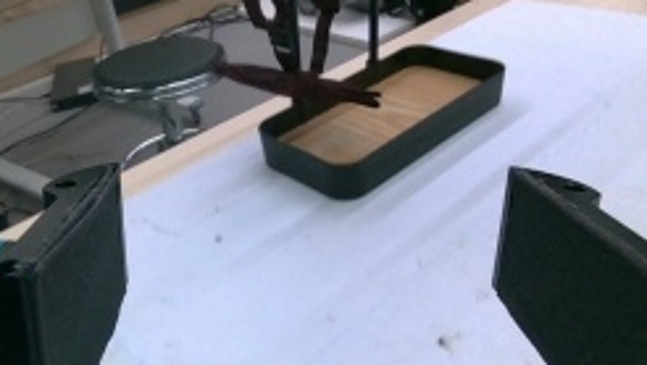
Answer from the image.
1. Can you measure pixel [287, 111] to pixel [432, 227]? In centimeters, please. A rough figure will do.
16 centimeters
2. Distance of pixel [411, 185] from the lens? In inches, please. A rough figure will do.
16 inches
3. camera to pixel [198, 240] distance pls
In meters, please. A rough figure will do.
0.37 meters
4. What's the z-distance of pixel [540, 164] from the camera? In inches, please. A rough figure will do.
16 inches
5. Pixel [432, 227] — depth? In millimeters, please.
364 millimeters
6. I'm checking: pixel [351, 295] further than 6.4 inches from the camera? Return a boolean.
true
